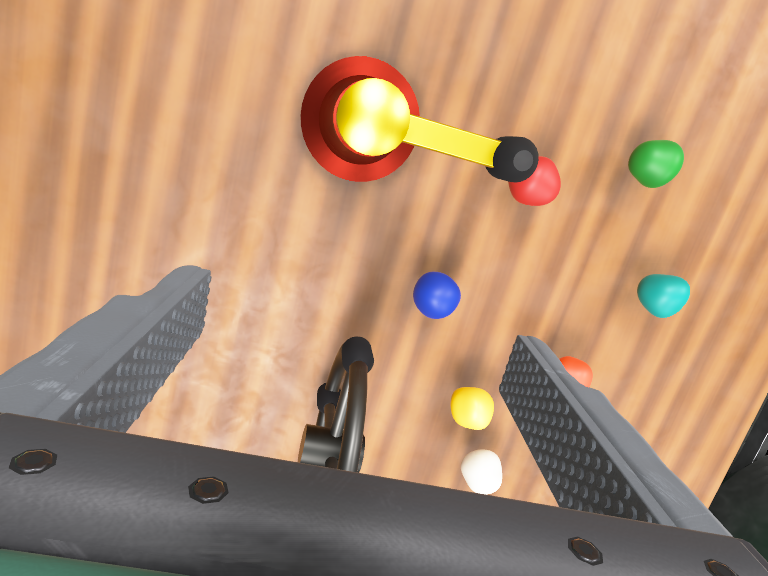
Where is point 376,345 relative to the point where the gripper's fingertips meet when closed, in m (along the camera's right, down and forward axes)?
(-0.001, 0.051, 0.417)

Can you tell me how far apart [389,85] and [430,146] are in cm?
5.7

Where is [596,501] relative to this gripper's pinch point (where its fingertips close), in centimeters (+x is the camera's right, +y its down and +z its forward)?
(5.7, 3.3, -6.6)

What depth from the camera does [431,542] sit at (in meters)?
0.064

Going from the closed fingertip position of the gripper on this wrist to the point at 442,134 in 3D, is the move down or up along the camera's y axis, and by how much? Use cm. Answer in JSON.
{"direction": "up", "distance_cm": 13.8}

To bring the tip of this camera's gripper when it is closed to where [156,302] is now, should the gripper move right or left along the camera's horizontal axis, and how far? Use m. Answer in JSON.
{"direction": "left", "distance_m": 0.053}

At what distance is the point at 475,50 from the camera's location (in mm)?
520

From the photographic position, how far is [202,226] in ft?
1.768

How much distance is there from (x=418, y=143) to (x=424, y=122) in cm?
1.6

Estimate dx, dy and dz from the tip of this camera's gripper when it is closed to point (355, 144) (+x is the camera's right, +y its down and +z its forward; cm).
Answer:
(-1.4, -12.6, 20.7)

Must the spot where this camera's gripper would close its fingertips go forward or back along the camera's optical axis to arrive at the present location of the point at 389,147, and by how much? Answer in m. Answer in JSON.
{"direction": "forward", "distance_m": 0.211}

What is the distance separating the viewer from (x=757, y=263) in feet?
2.068

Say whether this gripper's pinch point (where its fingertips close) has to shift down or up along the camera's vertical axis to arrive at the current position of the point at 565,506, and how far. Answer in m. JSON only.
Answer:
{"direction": "down", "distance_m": 0.040}

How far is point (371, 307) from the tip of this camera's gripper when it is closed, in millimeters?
403

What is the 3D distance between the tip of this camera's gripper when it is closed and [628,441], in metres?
0.093

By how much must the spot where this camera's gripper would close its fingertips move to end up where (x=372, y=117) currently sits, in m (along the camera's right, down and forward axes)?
(-0.001, -0.144, 0.198)

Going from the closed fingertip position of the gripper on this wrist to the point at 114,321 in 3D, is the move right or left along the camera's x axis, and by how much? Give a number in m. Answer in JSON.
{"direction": "left", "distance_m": 0.056}

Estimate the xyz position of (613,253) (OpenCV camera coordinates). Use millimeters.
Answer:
(271, -41, 604)

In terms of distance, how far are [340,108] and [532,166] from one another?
0.156m

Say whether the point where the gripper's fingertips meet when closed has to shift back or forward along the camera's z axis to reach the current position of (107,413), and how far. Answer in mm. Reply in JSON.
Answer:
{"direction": "back", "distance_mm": 77}
